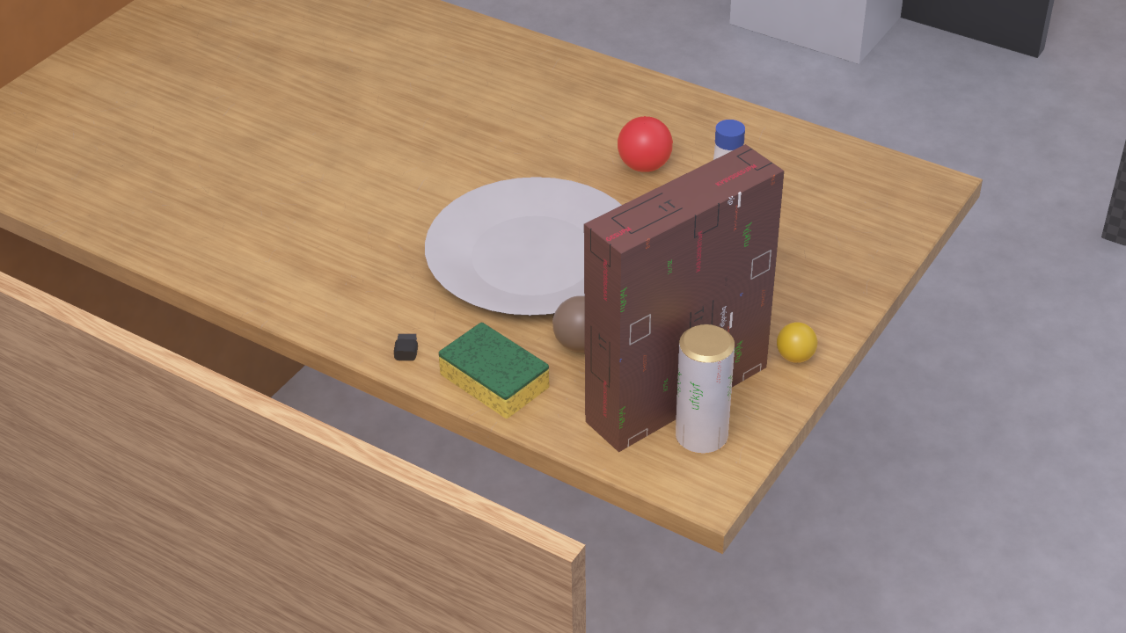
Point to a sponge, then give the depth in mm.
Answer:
(493, 369), 1767 mm

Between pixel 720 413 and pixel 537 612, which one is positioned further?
pixel 720 413

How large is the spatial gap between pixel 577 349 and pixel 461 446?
1169 millimetres

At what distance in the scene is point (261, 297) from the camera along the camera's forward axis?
1.908 meters

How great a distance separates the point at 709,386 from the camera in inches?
65.05

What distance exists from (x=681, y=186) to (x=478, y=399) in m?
0.328

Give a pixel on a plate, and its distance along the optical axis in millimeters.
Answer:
[515, 243], 1965 millimeters

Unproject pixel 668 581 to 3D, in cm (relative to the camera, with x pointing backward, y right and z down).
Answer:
(-271.9, 16.7, 42.1)

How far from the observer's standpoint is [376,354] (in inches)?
72.27

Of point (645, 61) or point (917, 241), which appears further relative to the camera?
point (645, 61)

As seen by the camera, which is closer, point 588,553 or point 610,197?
point 610,197

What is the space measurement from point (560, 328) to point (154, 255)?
0.501m

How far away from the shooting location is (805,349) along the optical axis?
1.790 m

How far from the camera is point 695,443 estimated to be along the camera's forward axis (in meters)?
1.707

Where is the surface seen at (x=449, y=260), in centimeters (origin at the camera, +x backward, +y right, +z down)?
(-193.1, -12.7, -6.3)

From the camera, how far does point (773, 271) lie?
1720 millimetres

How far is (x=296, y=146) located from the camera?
211.9 centimetres

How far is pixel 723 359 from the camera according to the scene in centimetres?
163.4

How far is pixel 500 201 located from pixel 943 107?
6.281ft
